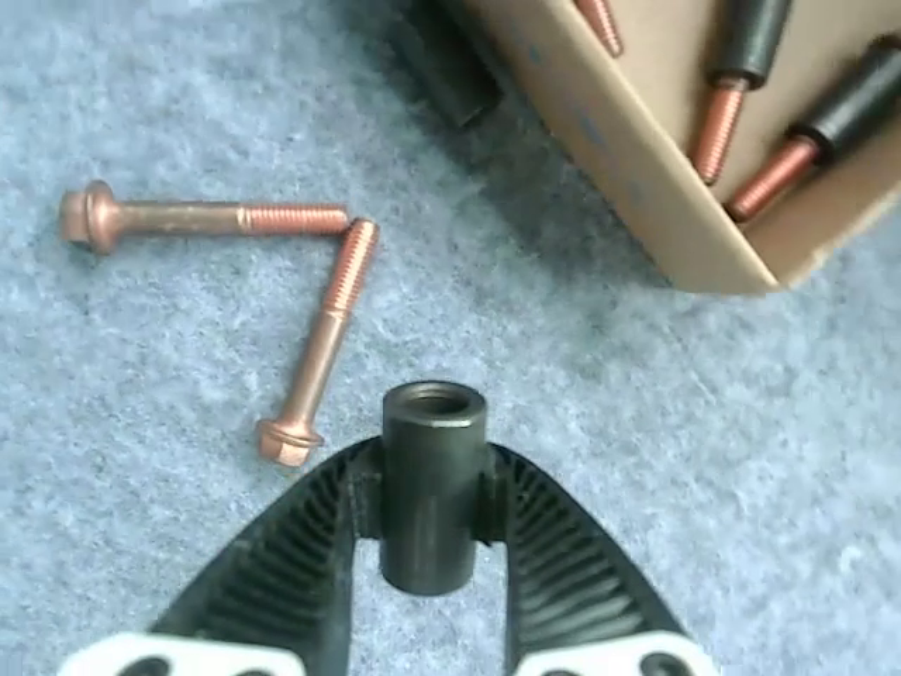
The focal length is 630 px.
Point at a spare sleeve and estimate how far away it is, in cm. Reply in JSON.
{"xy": [448, 64], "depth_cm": 17.7}
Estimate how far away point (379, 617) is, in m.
0.20
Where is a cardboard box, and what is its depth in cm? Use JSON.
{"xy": [634, 185], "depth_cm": 17.4}
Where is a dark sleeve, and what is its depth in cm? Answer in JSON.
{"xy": [432, 486], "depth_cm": 10.4}
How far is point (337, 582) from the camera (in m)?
0.09
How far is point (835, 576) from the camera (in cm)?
21.7
